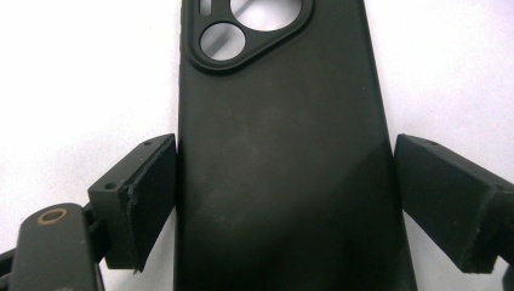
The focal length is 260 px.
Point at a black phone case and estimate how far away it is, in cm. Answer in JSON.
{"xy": [290, 218], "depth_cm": 8.2}
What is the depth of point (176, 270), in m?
0.082
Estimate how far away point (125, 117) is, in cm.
10.9
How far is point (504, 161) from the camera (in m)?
0.100
